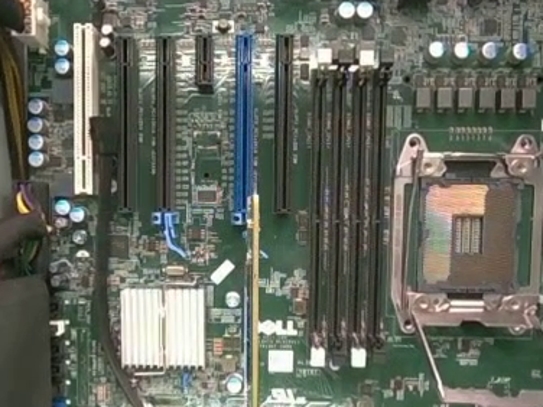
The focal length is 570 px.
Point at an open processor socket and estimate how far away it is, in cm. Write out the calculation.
Position in the image: (470, 233)
Endpoints: (392, 287), (541, 262)
Span in the image = sqrt((541 - 392)^2 + (287 - 262)^2) = 151 px
Actual span: about 7.7 cm
Distance = focal length * actual span / span in the image = 570 * 7.7 / 151 = 29.1 cm
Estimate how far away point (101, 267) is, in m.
0.30
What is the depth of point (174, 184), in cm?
29.9
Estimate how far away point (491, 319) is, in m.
0.28
